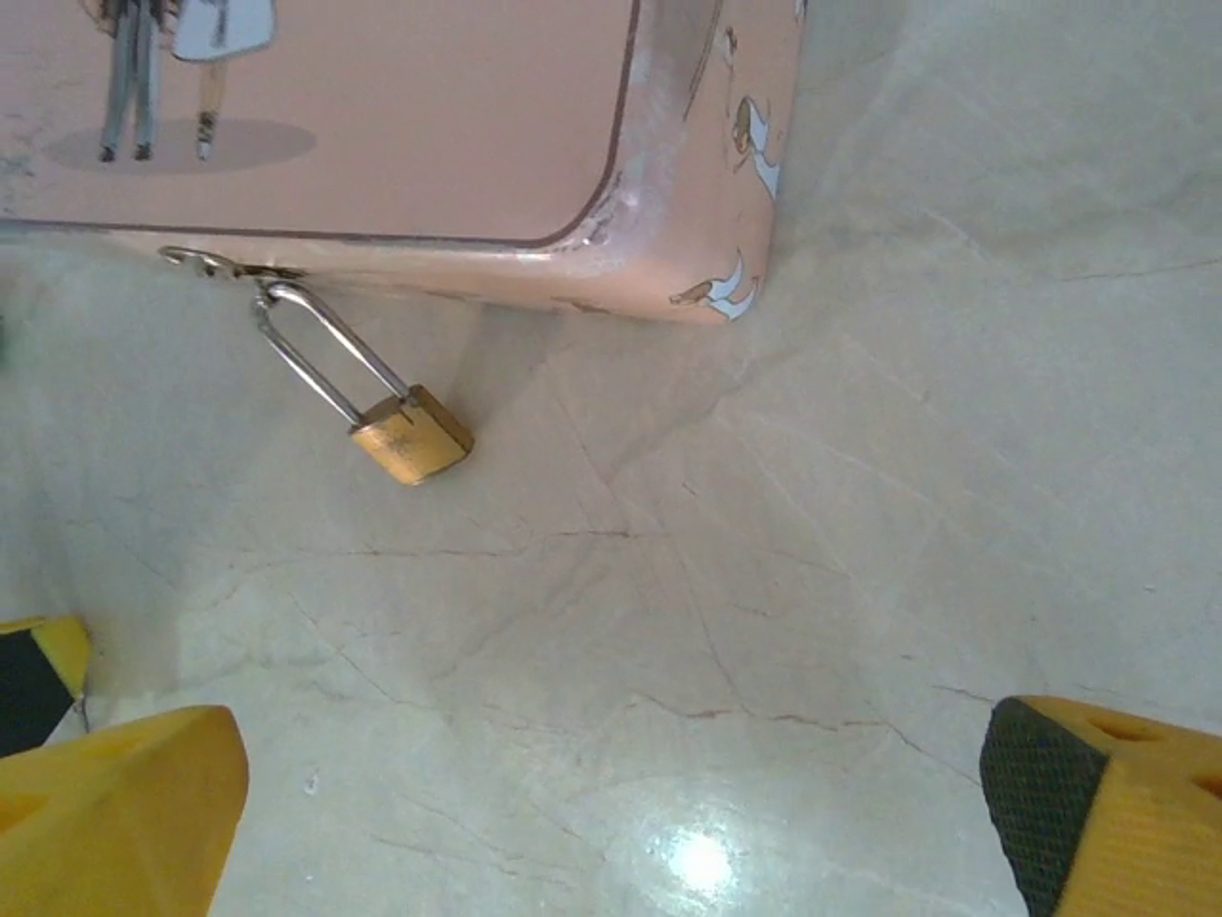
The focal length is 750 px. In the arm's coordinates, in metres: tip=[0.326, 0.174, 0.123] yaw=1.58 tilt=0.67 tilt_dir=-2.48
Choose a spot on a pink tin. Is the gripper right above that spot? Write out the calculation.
Pink tin: pixel (382, 115)
Going straight down, the gripper lands at: (799, 617)
Error right in the image ≈ -0.058 m
Error up in the image ≈ 0.105 m
Image right, in the arm's axes = (cos(yaw), sin(yaw)) = (cos(1.58), sin(1.58)) = (-0.009, 1.000)
Image up, in the arm's axes = (-sin(yaw), cos(yaw)) = (-1.000, -0.009)
Move = error right × image right + error up × image up = -0.058 × (-0.009, 1.000) + 0.105 × (-1.000, -0.009) = (-0.104, -0.059) m
Goal = tip + move = (0.326, 0.174) + (-0.104, -0.059) = (0.222, 0.115) m
Distance to move = √((-0.104)² + (-0.059)²) = 0.120 m
Lined up (within 0.02 m)? 0.120 ≥ 0.02, so no
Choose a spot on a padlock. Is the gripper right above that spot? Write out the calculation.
Padlock: pixel (409, 436)
Going straight down, the gripper lands at: (799, 617)
Error right in the image ≈ -0.111 m
Error up in the image ≈ 0.050 m
Image right, in the arm's axes = (cos(yaw), sin(yaw)) = (cos(1.58), sin(1.58)) = (-0.009, 1.000)
Image up, in the arm's axes = (-sin(yaw), cos(yaw)) = (-1.000, -0.009)
Move = error right × image right + error up × image up = -0.111 × (-0.009, 1.000) + 0.050 × (-1.000, -0.009) = (-0.049, -0.111) m
Goal = tip + move = (0.326, 0.174) + (-0.049, -0.111) = (0.277, 0.063) m
Distance to move = √((-0.049)² + (-0.111)²) = 0.121 m
Lined up (within 0.02 m)? 0.121 ≥ 0.02, so no
